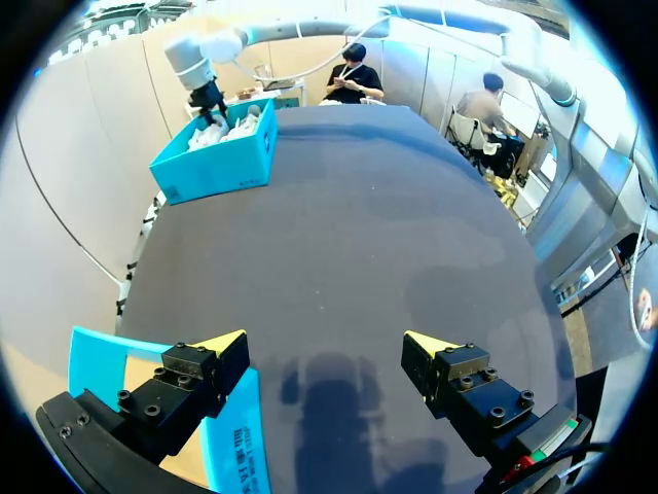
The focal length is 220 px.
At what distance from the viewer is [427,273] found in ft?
1.15

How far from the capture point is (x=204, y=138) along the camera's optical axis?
1.713ft

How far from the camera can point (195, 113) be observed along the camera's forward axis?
1.77 m

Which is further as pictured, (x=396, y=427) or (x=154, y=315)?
(x=154, y=315)

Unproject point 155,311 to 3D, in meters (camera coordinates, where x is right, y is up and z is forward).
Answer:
(-0.328, -0.113, 0.312)

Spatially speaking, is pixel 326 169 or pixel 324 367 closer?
pixel 324 367

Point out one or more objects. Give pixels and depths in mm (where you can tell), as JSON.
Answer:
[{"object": "shoebox", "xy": [221, 166], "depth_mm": 432}, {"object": "table", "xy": [350, 237], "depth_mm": 399}, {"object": "teal box", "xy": [98, 355]}]

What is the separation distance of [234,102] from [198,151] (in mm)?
1485

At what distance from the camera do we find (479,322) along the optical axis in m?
0.29

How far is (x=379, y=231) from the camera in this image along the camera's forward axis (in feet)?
1.33

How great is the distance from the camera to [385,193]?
470 mm

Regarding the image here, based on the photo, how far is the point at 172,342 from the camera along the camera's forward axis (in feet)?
0.92

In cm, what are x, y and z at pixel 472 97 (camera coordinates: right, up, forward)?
(132.8, 141.3, 125.9)

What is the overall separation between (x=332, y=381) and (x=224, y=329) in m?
0.18

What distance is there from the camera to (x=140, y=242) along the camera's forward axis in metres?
1.44

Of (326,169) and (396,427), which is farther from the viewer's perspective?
(326,169)

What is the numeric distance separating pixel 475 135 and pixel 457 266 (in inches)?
76.23

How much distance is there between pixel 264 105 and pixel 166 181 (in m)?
0.43
